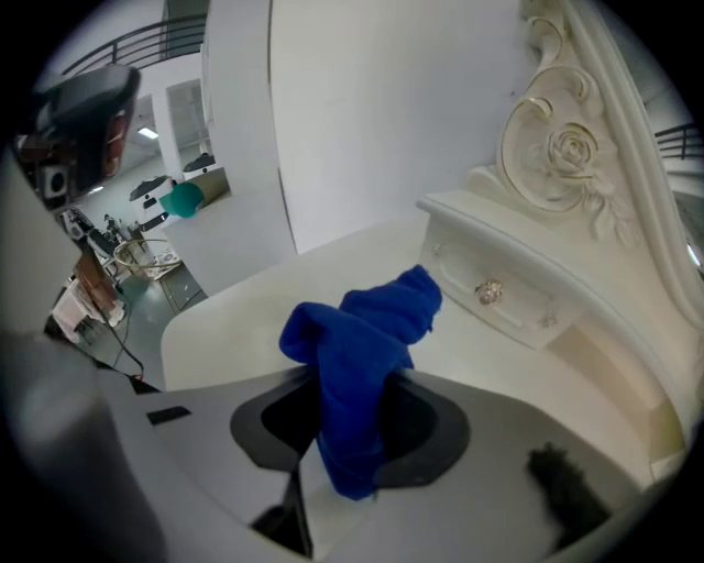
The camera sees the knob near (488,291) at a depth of 11.8 cm.
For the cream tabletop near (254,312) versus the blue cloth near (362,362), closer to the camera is the blue cloth.
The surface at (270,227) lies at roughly 82.9 cm from the camera.
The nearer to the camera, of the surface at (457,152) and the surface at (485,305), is the surface at (485,305).
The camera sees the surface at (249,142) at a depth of 52.2 cm.
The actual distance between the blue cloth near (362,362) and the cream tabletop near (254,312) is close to 13.2 cm.
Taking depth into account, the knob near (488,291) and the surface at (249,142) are 93.9 cm apart.
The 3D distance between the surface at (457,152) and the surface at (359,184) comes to 24.4 cm.
